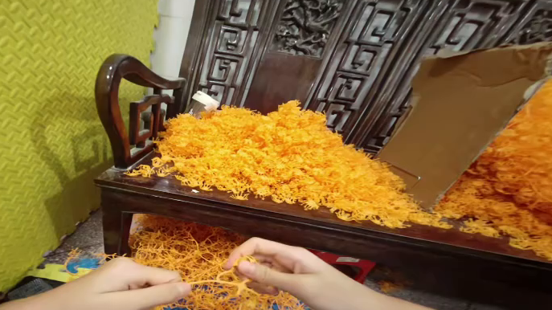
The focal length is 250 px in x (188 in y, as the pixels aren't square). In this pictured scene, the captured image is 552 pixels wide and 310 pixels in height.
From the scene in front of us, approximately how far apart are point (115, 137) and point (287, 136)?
353 millimetres

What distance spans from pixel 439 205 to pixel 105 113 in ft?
2.428

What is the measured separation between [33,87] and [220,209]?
0.445 meters

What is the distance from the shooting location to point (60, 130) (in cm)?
47.0

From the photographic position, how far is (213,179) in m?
0.492

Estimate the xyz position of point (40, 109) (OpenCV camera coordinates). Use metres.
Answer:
(-0.432, -0.128, 0.405)

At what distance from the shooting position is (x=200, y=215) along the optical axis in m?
0.457

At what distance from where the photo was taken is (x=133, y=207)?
428mm

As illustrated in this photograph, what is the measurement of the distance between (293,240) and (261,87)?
1.999 feet

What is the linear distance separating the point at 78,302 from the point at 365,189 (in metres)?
0.569

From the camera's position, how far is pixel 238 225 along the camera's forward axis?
0.481 metres

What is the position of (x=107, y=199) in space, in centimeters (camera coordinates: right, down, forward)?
(-31.9, 10.4, 41.6)

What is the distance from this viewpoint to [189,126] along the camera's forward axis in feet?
2.221

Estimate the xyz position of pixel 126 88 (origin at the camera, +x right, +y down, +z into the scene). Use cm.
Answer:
(-44.4, -27.9, 75.2)

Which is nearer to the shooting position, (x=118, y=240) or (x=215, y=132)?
(x=118, y=240)

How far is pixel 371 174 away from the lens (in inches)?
25.82

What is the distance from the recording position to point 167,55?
2.887 ft

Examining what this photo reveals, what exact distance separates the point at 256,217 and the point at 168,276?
0.333 metres

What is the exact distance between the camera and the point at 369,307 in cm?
17.8
